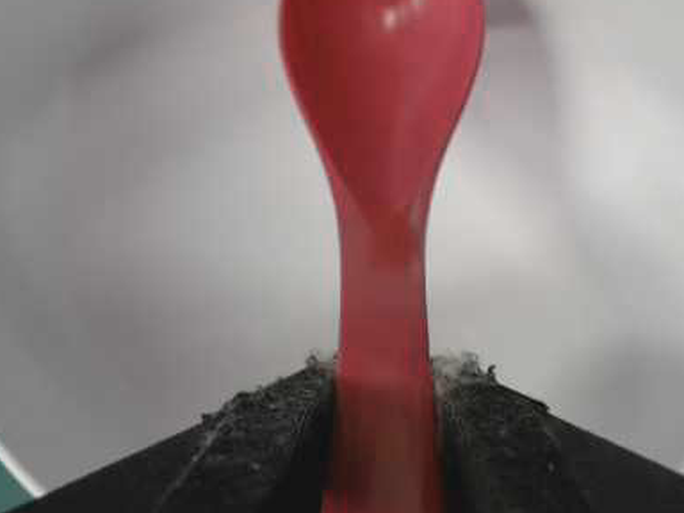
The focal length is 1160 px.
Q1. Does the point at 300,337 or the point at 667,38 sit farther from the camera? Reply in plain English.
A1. The point at 300,337 is further away.

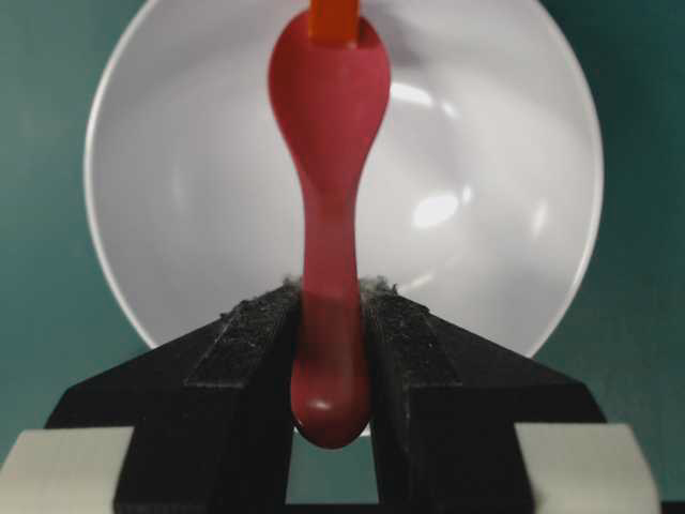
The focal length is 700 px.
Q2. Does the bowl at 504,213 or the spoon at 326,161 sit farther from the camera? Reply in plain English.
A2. The bowl is further away.

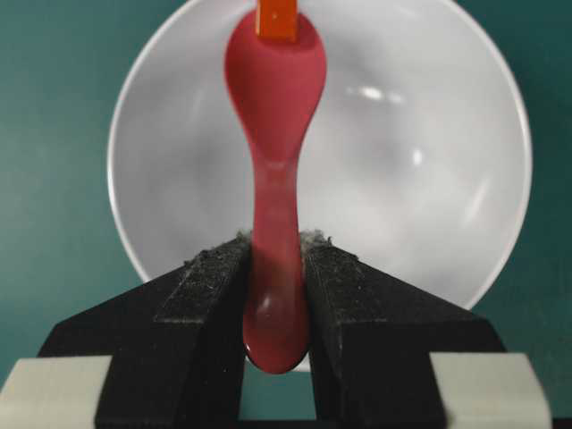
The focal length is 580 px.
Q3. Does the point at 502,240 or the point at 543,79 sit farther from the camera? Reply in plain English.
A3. The point at 543,79 is further away.

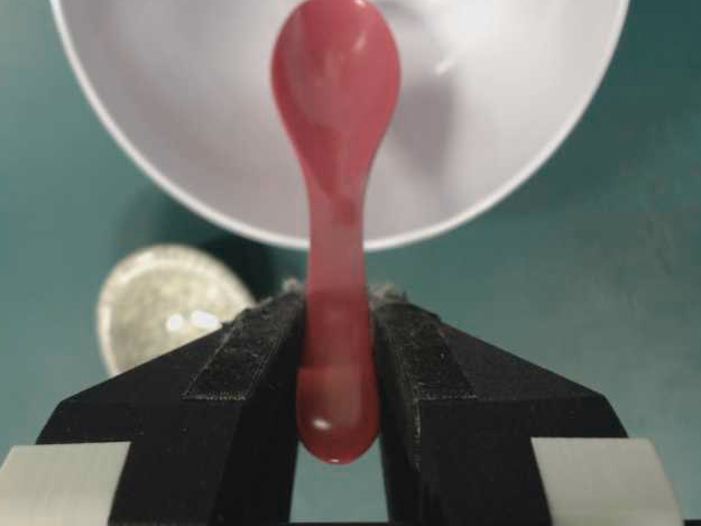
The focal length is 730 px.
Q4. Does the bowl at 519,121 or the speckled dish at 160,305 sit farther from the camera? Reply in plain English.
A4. The speckled dish is further away.

